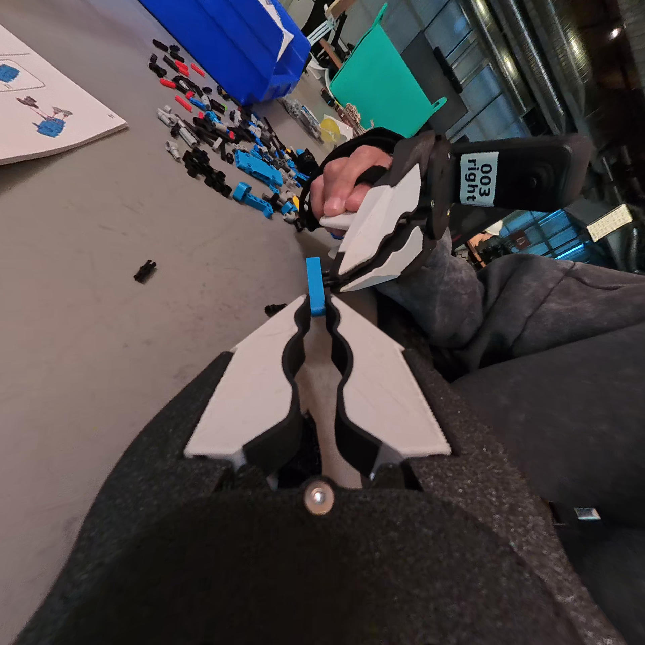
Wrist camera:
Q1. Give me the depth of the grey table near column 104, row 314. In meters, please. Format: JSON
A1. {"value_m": 0.137}

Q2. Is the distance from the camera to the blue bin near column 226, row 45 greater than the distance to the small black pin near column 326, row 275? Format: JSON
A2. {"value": true}

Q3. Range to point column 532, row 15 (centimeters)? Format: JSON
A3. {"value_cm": 358.1}

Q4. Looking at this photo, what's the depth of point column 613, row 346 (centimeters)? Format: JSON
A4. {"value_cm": 28.3}

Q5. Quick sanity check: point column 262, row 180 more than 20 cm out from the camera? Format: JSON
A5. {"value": true}

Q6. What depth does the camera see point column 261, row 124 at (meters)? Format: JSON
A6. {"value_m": 0.389}

